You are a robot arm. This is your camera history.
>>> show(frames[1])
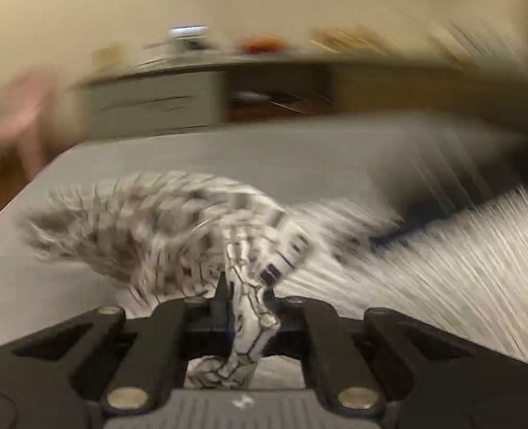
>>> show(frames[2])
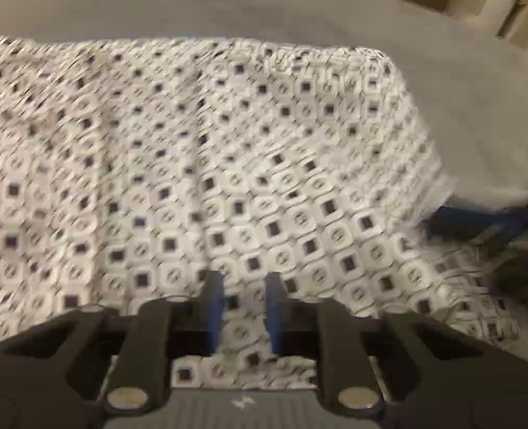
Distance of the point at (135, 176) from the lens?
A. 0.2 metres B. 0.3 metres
A
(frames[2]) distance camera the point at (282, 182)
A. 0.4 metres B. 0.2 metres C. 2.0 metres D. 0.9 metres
B
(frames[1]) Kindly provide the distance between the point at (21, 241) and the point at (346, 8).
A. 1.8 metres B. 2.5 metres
A
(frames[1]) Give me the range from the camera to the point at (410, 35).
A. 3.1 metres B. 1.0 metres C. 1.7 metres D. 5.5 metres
C
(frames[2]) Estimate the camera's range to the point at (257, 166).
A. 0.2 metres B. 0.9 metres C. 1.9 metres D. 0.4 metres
A
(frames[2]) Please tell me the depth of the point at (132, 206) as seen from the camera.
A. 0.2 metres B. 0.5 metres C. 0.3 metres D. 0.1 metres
A
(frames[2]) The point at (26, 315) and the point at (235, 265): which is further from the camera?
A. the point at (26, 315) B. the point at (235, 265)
B
